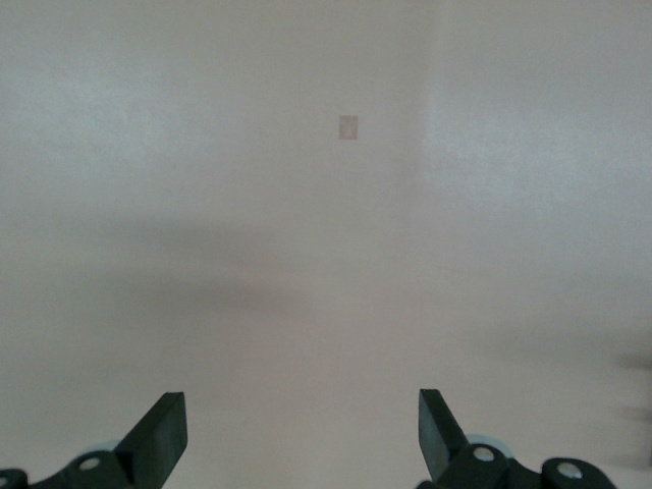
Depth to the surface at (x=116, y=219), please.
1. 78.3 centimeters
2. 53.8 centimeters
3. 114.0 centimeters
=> 2. 53.8 centimeters
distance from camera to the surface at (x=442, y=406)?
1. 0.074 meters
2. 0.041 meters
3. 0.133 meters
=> 3. 0.133 meters
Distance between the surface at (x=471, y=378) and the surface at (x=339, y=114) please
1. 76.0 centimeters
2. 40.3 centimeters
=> 2. 40.3 centimeters
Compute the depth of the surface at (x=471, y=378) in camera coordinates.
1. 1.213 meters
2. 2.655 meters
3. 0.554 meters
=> 3. 0.554 meters
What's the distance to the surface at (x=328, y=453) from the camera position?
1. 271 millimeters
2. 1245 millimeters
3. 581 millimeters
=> 3. 581 millimeters
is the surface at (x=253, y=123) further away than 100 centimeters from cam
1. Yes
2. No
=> 2. No
